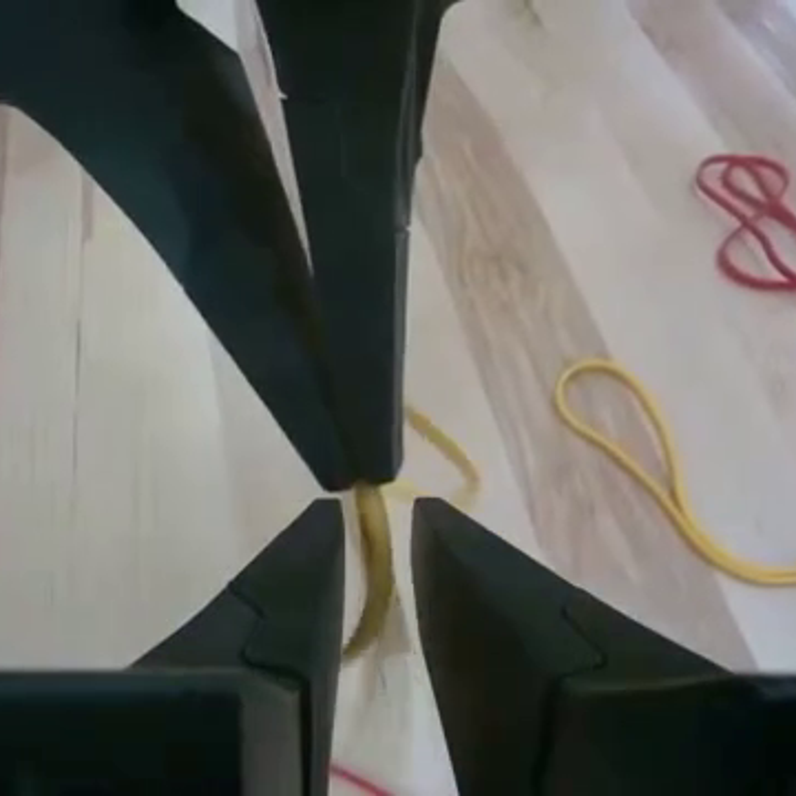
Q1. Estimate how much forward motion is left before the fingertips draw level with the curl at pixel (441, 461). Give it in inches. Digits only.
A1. 4.3

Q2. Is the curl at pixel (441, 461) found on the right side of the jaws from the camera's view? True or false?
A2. True

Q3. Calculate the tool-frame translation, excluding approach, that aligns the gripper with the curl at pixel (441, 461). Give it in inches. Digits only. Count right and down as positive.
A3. [1.2, 1.6]

